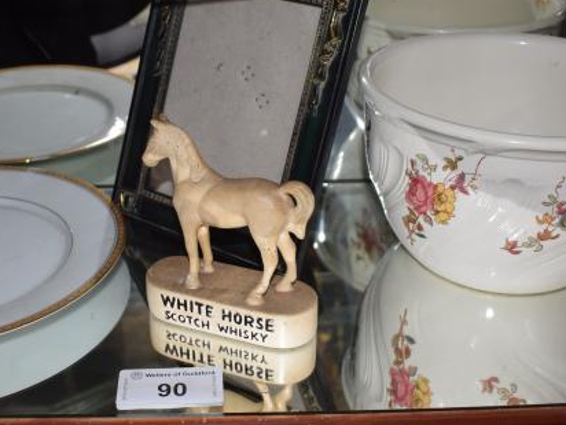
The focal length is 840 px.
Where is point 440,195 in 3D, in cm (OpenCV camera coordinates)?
(9, -1, 48)

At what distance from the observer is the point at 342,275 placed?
0.58 m

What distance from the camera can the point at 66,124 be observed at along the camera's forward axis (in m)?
0.71

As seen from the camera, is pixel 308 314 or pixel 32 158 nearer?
pixel 308 314

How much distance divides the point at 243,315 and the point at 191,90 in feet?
0.53

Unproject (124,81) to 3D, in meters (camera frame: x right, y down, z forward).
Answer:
(-0.14, -0.12, 0.76)

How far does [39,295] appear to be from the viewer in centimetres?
48

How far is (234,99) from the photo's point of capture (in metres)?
0.55

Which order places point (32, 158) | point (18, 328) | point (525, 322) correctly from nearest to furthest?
point (18, 328) → point (525, 322) → point (32, 158)

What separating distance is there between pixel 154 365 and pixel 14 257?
0.38 ft

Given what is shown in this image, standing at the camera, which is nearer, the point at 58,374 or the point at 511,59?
the point at 58,374

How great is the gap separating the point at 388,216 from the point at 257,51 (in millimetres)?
135

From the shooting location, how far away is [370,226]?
0.64m

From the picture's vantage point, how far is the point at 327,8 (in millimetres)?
515

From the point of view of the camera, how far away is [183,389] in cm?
47

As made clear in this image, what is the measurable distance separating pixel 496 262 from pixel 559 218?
0.05 meters

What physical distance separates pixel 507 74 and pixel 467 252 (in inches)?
6.1

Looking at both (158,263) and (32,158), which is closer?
(158,263)

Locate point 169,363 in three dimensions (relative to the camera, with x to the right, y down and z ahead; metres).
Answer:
(-0.07, 0.09, 0.50)

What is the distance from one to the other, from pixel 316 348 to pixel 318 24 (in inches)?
7.8

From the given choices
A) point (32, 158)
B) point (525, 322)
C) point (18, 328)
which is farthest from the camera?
point (32, 158)

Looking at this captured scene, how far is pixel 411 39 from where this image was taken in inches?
22.1

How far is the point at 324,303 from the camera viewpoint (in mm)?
555
